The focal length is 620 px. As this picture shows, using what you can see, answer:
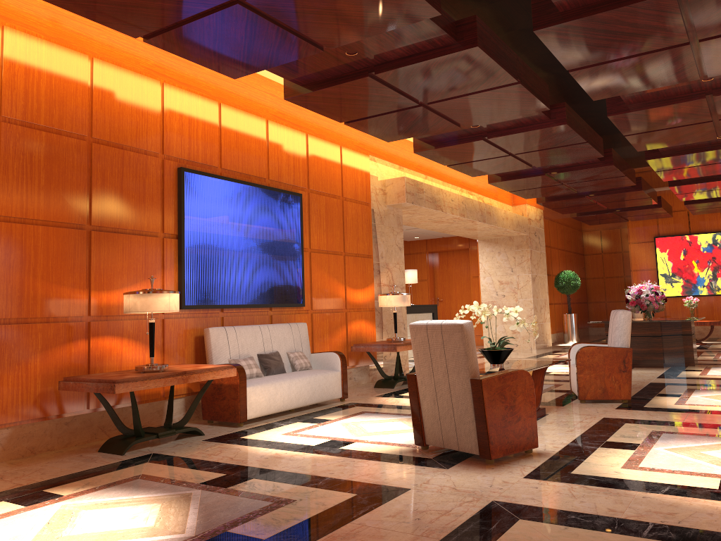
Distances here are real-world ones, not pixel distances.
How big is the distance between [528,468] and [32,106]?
4.74 m

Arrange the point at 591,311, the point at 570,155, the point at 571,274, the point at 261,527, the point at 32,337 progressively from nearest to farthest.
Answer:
the point at 261,527, the point at 32,337, the point at 570,155, the point at 571,274, the point at 591,311

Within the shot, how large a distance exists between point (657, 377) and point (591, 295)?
1275 cm

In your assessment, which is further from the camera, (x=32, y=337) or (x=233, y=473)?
(x=32, y=337)

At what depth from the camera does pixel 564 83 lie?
886 centimetres

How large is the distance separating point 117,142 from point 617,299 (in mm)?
18170

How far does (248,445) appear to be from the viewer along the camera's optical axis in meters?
5.05

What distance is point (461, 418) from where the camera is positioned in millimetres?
4299

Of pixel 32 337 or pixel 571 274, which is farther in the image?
pixel 571 274

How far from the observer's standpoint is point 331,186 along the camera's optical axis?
875 cm

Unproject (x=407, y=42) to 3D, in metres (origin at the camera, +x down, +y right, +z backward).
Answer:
(-1.78, 0.41, -5.48)

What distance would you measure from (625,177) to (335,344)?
20.8 ft

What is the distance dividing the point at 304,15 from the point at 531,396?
327cm

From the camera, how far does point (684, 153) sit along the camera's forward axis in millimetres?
9664

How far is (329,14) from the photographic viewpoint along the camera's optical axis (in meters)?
4.71

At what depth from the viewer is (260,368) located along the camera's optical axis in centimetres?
671

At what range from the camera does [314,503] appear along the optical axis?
3454 millimetres

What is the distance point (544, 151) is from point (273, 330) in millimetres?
4820

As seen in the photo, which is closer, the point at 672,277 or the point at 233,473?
the point at 233,473

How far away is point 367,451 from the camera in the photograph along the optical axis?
467 centimetres

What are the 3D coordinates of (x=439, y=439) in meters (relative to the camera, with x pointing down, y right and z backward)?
(1.40, 0.57, -4.49)

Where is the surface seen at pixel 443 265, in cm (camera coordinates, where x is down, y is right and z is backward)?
(59, 239, -1805)

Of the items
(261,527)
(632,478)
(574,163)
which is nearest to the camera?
(261,527)
